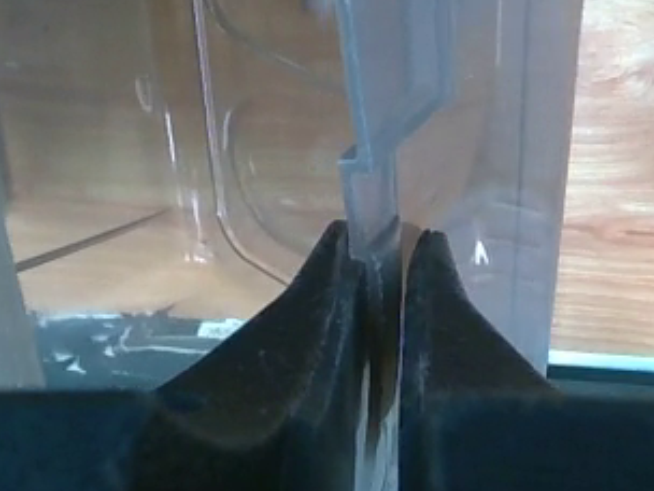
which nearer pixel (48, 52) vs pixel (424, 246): Pixel (424, 246).
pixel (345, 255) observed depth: 128 mm.
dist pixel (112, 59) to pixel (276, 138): 82 mm.
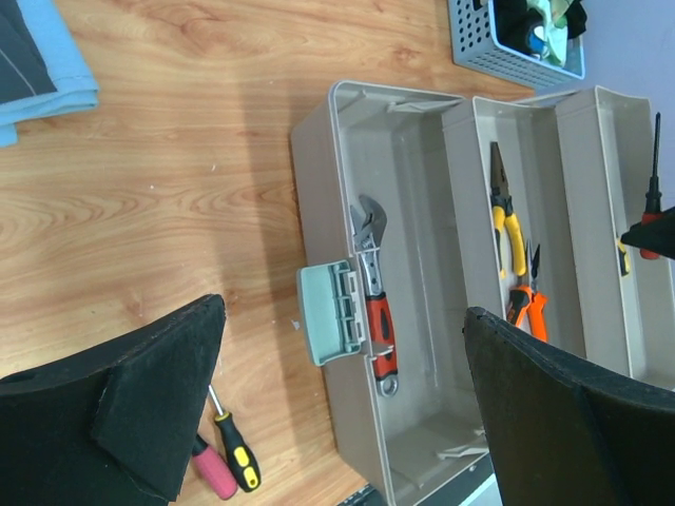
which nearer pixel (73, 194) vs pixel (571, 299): Pixel (73, 194).
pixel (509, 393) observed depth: 105 mm.
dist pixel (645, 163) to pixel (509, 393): 582 mm.
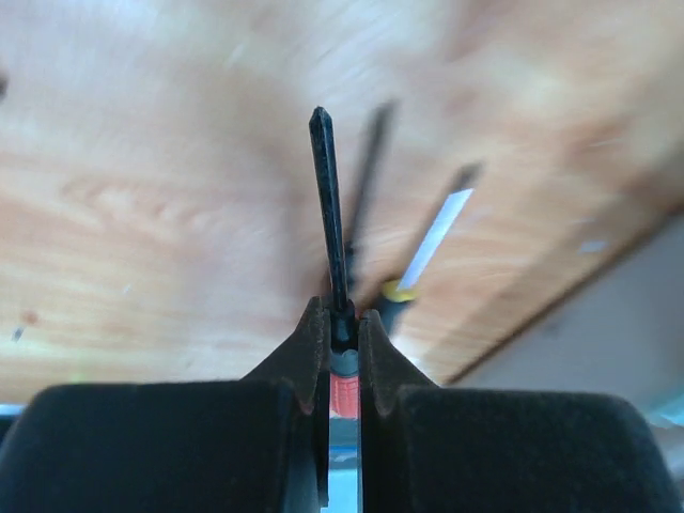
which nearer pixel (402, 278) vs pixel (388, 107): Pixel (388, 107).
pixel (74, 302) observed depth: 189 mm.
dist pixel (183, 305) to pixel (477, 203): 151 mm.
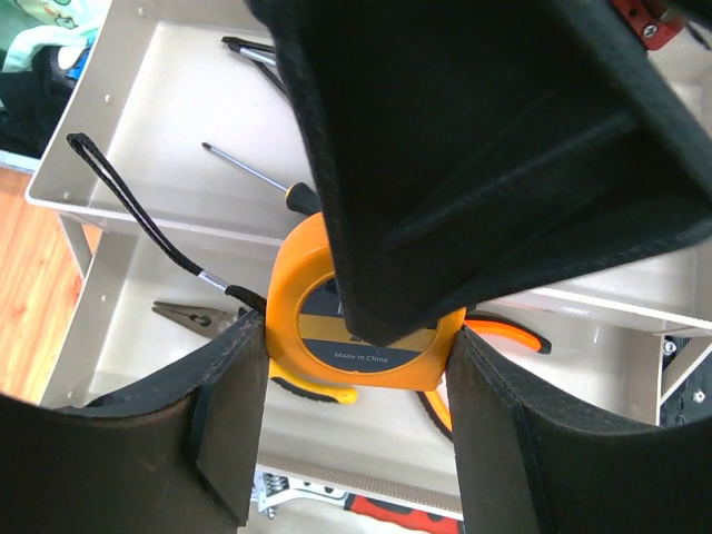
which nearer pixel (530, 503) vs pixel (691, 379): Pixel (530, 503).
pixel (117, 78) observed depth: 284 mm.
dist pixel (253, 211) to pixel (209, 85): 100 mm.
